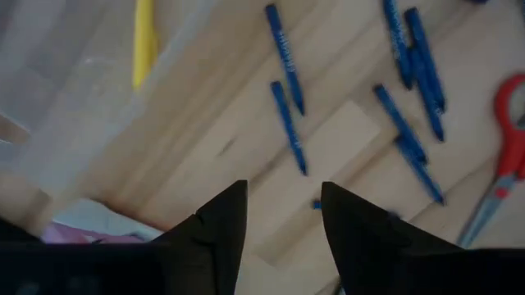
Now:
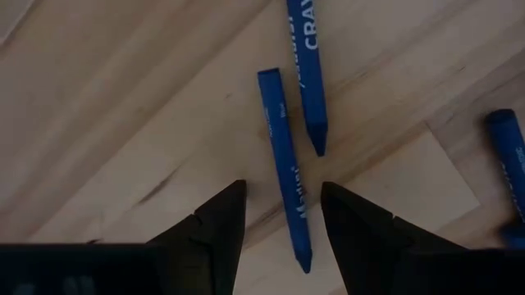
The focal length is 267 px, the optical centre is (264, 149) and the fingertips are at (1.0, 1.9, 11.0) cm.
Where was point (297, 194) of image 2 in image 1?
[294, 136]
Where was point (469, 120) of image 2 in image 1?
[367, 90]
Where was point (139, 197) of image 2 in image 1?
[219, 152]
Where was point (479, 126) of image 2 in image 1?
[372, 92]
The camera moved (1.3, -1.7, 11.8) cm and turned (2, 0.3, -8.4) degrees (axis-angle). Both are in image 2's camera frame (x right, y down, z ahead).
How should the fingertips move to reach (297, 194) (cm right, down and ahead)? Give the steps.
In image 1: (294, 136)
Lens distortion: small
Without the rotation = (294, 136) rotated by (-2, -0.3, 8.4) degrees = (293, 150)
Parallax in y = 150 − 194 = -44 px
Pixels from centre = 150 − 149 = 1 px
Depth = (focal length × move down − pixels from centre × move ahead) ÷ parallax = (267 × (-1.7) − 1 × 11.8) ÷ (-44) = (-453.9 − 11.8) ÷ (-44) = -465.7 ÷ (-44) = 10.6 cm
Right of the camera = (x − centre x) × depth ÷ focal length = (297 − 264) × 10.6 ÷ 267 = 1.3 cm
Down from the camera = (y − centre y) × depth ÷ focal length = (194 − 149) × 10.6 ÷ 267 = 1.8 cm
From the fingertips = (right, down, depth) − fingertips = (1.3, 1.8, 10.6) − (1.0, 1.9, 11.0) = (0.3, -0.1, -0.4) cm
Between the fingers? yes
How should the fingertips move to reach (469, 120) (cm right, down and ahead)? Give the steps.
In image 1: (367, 90)
Lens distortion: small
Without the rotation = (367, 90) rotated by (-2, -0.3, 8.4) degrees = (372, 115)
Parallax in x = 372 − 469 = -97 px
Pixels from centre = 372 − 264 = 108 px
Depth = (focal length × move right − pixels from centre × move ahead) ÷ parallax = (267 × 1.3 − 108 × 11.8) ÷ (-97) = (347.1 − 1274.4) ÷ (-97) = -927.3 ÷ (-97) = 9.6 cm
Right of the camera = (x − centre x) × depth ÷ focal length = (469 − 264) × 9.6 ÷ 267 = 7.4 cm
Down from the camera = (y − centre y) × depth ÷ focal length = (120 − 149) × 9.6 ÷ 267 = -1.0 cm
From the fingertips = (right, down, depth) − fingertips = (7.4, -1.0, 9.6) − (1.0, 1.9, 11.0) = (6.4, -2.9, -1.4) cm
Between the fingers? no
